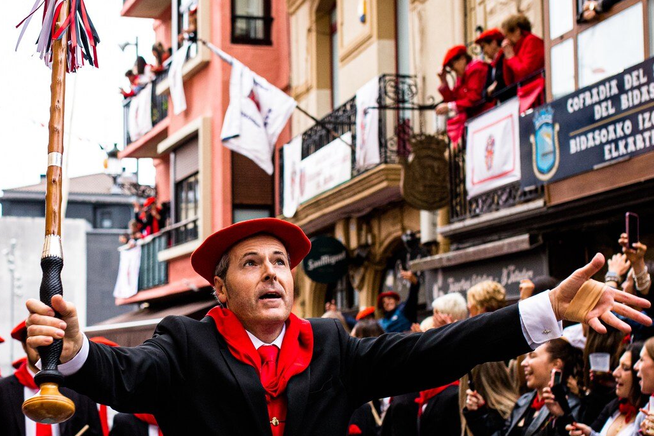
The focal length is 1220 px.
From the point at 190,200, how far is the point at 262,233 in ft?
80.2

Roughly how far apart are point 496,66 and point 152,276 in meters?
17.4

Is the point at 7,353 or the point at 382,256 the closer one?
the point at 382,256

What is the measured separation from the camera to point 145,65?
32162 mm

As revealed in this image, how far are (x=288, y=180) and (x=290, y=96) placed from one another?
2.64m

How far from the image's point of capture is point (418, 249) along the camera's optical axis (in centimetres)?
1797

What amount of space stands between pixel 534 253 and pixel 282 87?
40.9 ft

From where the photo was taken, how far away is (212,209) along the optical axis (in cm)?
2652

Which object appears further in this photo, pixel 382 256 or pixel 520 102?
pixel 382 256

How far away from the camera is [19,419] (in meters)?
8.37

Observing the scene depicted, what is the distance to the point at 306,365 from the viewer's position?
13.9ft

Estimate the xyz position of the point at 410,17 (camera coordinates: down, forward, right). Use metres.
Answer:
(-3.00, 18.80, 1.24)

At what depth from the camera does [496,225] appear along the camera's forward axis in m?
15.2

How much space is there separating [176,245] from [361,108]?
12477 millimetres

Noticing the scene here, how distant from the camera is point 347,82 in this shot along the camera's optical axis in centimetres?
2175

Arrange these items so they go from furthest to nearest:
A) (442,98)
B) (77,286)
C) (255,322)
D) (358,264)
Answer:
(77,286) > (358,264) > (442,98) > (255,322)

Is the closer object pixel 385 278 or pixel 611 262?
pixel 611 262

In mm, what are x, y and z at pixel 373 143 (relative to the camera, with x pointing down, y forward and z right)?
(-1080, 18231, 668)

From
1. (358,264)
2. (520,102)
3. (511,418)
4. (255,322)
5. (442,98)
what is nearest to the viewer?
(255,322)

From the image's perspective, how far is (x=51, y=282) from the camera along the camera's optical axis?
3.71m

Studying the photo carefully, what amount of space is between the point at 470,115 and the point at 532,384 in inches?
329

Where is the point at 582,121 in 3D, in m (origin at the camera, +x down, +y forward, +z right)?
(-0.98, 12.92, 2.59)

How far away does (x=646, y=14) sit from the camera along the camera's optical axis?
12315 millimetres
